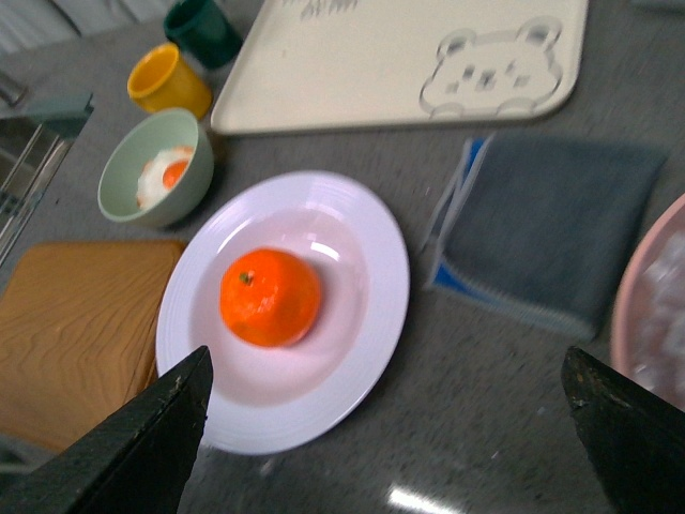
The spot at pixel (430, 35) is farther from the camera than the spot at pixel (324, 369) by 0.112 metres.
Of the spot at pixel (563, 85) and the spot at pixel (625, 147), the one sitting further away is the spot at pixel (563, 85).
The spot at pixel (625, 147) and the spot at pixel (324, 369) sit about 0.249 metres from each other.
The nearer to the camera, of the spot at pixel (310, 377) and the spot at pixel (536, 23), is the spot at pixel (310, 377).
